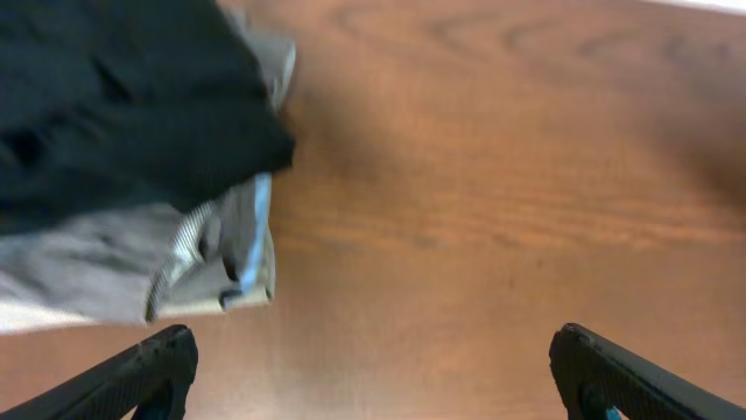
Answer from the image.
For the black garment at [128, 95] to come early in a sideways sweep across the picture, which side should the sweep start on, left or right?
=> Left.
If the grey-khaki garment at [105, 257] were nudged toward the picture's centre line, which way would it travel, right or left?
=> Right.
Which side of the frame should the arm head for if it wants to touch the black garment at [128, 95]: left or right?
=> Left.
